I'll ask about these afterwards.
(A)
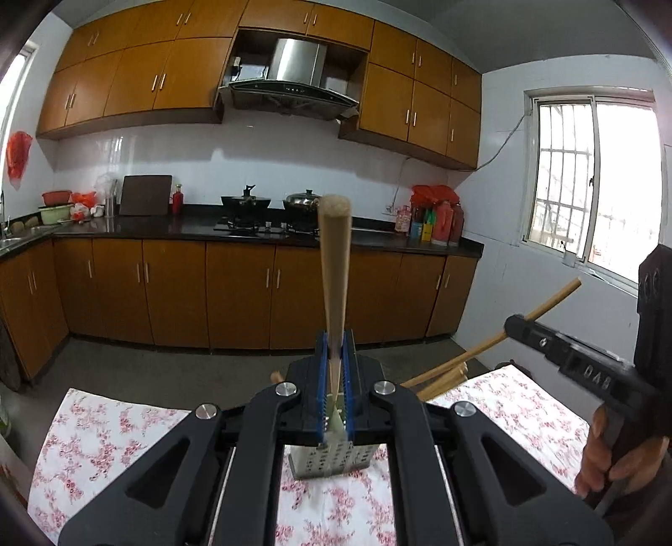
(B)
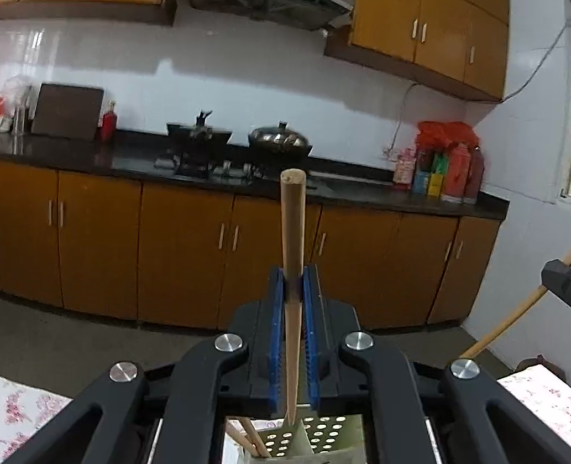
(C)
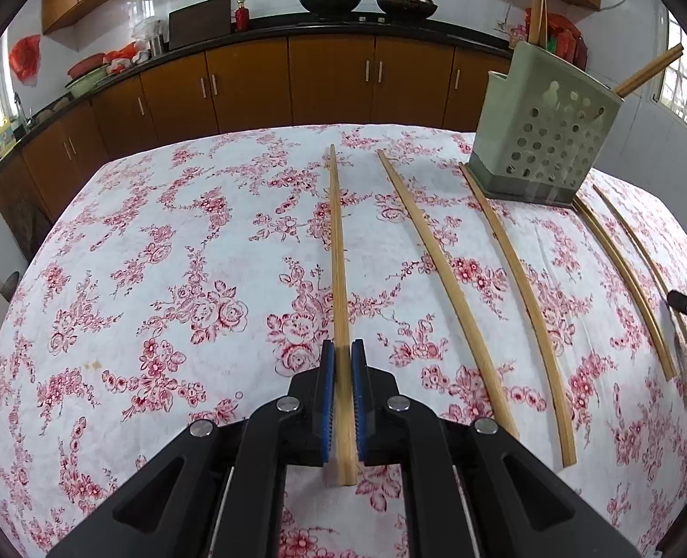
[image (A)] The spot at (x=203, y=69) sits 3.4 feet from the camera.
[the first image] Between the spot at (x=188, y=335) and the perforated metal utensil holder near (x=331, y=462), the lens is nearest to the perforated metal utensil holder near (x=331, y=462).
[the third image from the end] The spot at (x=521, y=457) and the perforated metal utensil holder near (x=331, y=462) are 1.2 feet apart.
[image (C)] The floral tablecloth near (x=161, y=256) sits 0.6 feet from the camera.
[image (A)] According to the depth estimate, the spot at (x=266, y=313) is 4.9 feet from the camera.
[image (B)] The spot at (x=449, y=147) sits 6.2 feet from the camera.
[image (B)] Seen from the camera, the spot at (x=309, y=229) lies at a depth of 4.9 feet.
